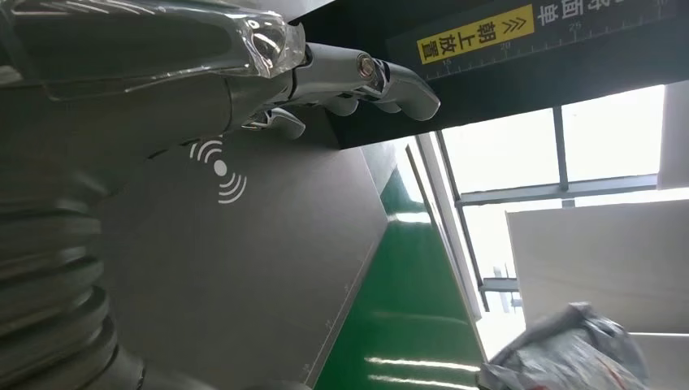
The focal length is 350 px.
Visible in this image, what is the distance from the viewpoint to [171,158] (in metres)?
0.227

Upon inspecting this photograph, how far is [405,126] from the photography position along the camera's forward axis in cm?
35.8
